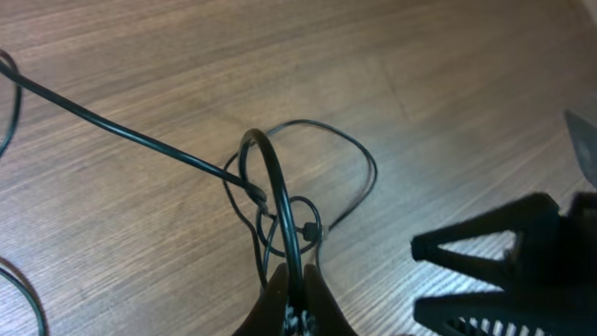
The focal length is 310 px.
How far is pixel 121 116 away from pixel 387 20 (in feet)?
1.094

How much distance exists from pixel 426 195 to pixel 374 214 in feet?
0.245

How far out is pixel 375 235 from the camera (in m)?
0.335

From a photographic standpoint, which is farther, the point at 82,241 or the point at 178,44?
the point at 178,44

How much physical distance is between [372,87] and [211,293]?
28.3 cm

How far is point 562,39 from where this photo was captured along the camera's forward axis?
508 millimetres

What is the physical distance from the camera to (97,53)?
0.938 ft

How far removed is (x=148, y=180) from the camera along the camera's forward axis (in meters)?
0.278

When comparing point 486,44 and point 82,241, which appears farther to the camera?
point 486,44

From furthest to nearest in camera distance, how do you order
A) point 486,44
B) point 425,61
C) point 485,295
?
point 486,44 > point 425,61 > point 485,295

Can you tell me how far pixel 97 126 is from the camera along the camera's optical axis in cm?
27.4

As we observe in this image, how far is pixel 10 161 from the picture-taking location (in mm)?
250

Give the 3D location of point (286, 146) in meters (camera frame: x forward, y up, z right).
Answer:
(0.324, 0.022, -0.013)

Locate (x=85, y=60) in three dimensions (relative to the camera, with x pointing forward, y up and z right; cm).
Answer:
(28.1, 9.8, -19.4)

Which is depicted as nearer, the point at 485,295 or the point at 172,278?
the point at 485,295

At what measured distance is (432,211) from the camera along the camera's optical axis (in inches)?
14.28

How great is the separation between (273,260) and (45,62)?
10.63 inches

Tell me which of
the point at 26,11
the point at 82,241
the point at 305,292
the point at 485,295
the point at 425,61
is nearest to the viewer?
the point at 305,292

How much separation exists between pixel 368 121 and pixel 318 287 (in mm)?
307

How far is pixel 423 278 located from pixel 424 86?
0.236 metres

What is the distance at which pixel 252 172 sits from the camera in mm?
307

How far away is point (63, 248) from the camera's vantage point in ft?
0.816

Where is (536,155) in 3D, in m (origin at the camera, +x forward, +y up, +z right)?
(0.436, 0.018, 0.340)
